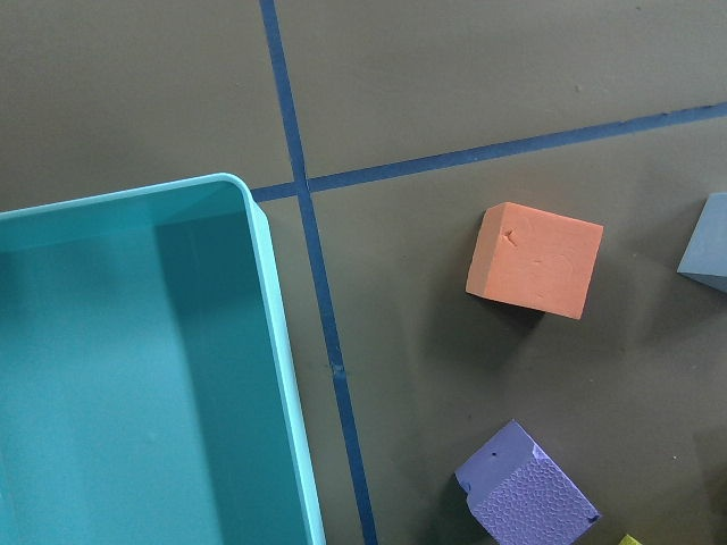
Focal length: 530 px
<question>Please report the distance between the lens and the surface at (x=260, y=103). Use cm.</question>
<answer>Estimated at 37.2 cm.</answer>
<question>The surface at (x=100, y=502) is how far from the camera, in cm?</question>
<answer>Close to 38.0 cm.</answer>
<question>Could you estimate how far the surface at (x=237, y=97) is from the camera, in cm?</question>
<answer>About 37.1 cm.</answer>
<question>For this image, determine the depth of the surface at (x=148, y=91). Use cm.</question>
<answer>Its depth is about 36.9 cm.</answer>
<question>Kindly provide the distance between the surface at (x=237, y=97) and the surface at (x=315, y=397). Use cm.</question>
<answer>About 22.1 cm apart.</answer>
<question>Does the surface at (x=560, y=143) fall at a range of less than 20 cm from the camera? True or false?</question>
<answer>False.</answer>
